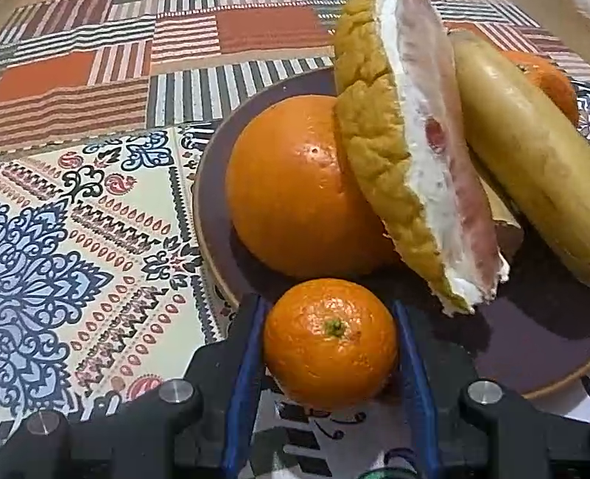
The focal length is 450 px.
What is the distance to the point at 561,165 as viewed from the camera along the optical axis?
127 millimetres

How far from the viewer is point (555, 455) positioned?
0.203 ft

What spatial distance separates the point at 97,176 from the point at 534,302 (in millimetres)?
209

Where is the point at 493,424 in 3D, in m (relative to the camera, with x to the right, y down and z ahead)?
(0.033, 0.033, 0.068)

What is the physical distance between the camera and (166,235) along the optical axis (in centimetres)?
19.3

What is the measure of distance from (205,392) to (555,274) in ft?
0.480

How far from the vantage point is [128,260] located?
184mm

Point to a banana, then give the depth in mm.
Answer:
(538,159), 131 mm

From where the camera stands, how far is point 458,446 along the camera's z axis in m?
0.067

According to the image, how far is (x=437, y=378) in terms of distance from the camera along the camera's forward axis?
0.083 metres

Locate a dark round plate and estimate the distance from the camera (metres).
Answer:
(545, 344), 0.139 metres

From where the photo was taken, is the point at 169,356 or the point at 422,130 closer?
the point at 422,130

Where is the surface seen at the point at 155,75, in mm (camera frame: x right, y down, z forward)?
(-205, -231, 602)

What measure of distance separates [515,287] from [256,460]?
0.376ft

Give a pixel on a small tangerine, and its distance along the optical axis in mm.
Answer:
(331,344), 99 mm

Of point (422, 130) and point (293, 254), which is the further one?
point (293, 254)

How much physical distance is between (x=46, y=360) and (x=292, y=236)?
0.110 m

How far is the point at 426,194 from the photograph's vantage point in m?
0.102

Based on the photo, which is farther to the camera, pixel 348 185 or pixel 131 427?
pixel 348 185

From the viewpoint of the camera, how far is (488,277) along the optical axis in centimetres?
12.3
